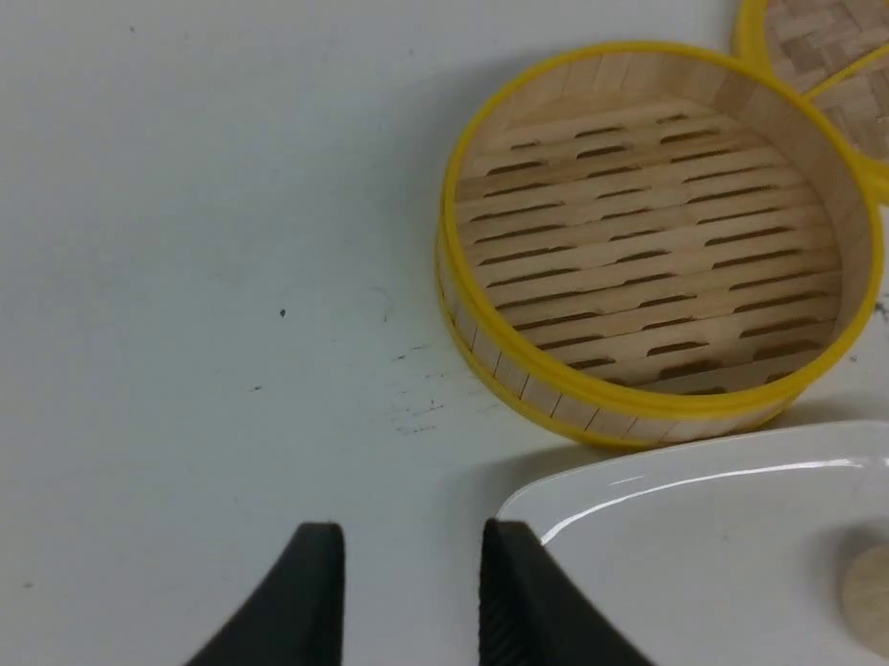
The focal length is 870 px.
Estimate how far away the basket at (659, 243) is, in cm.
43.7
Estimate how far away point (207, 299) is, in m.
0.505
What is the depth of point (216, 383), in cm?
48.2
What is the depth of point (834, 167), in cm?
46.9
